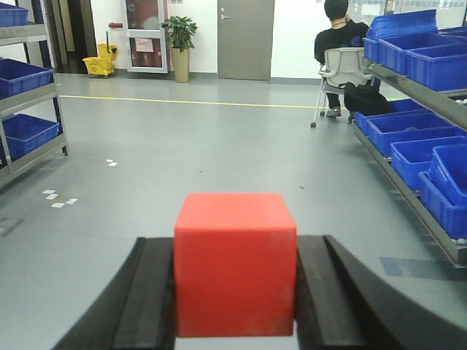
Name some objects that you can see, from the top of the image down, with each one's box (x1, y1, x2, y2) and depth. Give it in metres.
1. blue plastic bin: [0, 2, 28, 27], 2.111 m
2. blue plastic bin: [366, 9, 438, 40], 2.517 m
3. metal shelf rack: [0, 23, 69, 187], 2.365 m
4. blue plastic bin: [381, 33, 460, 74], 2.124 m
5. blue plastic bin: [407, 41, 467, 91], 1.764 m
6. office chair: [310, 47, 373, 128], 3.314 m
7. blue plastic bin: [0, 59, 53, 98], 2.547 m
8. metal shelf rack: [353, 61, 467, 268], 1.563 m
9. black backpack: [344, 82, 392, 115], 2.696 m
10. blue plastic bin: [368, 113, 466, 157], 2.626 m
11. blue plastic bin: [3, 114, 59, 159], 2.670 m
12. blue plastic bin: [391, 136, 467, 190], 2.135 m
13. blue plastic bin: [428, 144, 467, 205], 1.736 m
14. blue plastic bin: [419, 172, 467, 239], 1.466 m

